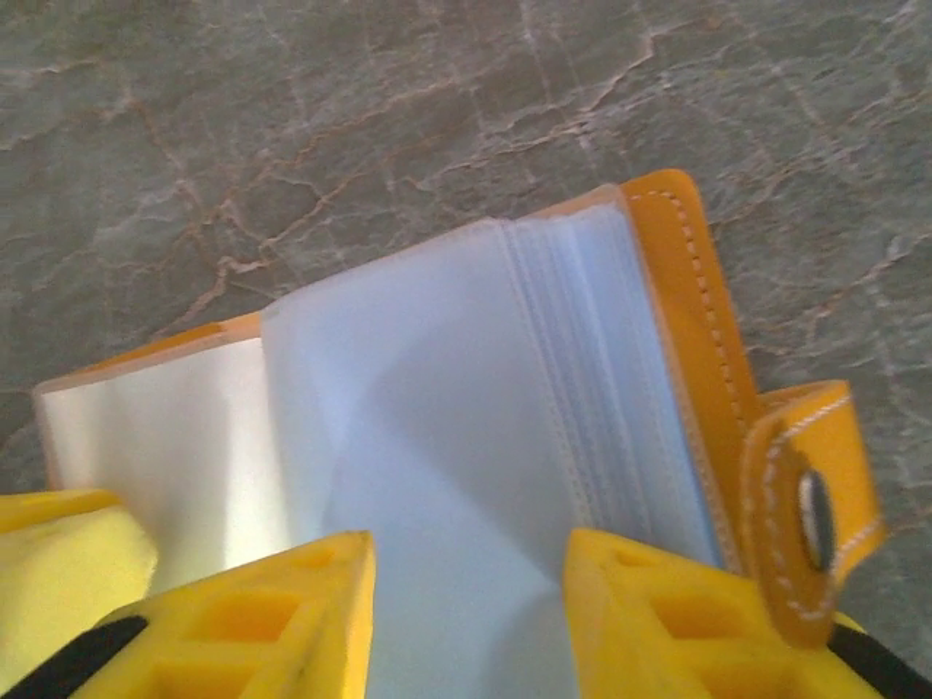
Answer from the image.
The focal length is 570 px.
Image up/down needed from the gripper axis for the silver snap near x=817, y=542	Up.
the silver snap near x=817, y=542 L-R distance from jaws	Right by 0.038 metres.
